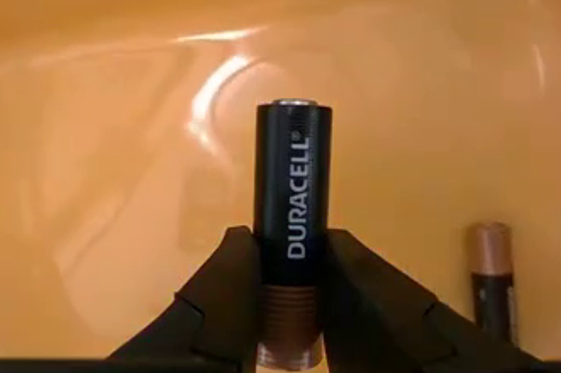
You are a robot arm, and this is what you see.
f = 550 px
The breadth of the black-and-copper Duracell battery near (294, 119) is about 1.3 centimeters.
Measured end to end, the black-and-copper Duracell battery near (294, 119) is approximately 4.9 centimeters.
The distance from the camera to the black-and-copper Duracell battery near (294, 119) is 10.1 centimeters.
